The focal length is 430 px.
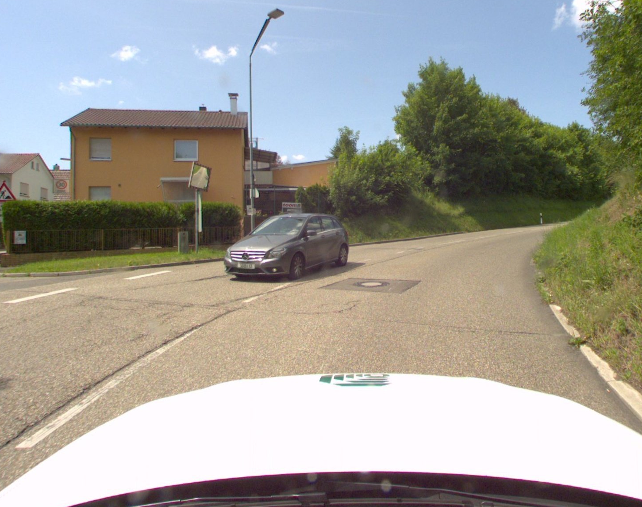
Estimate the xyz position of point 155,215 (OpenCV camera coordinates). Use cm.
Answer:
(-648, -153, 1732)

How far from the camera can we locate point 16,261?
48.5 ft

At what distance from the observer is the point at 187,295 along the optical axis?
26.8 ft

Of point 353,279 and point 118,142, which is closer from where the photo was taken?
point 353,279

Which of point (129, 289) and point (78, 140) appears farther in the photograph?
point (78, 140)

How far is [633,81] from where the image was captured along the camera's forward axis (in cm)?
569

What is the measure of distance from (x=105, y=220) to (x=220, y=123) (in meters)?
11.3

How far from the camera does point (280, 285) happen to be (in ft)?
30.1

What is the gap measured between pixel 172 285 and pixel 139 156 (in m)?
17.8

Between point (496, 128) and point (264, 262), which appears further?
point (496, 128)

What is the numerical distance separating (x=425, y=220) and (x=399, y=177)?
373 centimetres

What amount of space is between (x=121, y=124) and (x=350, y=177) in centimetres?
1295

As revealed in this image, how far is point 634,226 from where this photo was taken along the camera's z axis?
254 inches

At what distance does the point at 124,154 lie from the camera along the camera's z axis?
24501 mm

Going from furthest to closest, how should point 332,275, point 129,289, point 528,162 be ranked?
point 528,162, point 332,275, point 129,289

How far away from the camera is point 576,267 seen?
6.14 meters

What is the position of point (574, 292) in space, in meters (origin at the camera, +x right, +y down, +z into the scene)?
(3.47, 0.53, 5.73)

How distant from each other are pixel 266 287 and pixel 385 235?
1610 cm

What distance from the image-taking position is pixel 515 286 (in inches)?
319

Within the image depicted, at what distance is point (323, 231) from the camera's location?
11.4 metres

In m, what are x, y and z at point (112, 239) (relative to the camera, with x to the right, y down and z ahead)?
(-7.70, -0.57, 16.55)

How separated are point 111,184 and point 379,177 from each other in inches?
622

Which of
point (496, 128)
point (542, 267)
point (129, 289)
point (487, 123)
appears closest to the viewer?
point (542, 267)
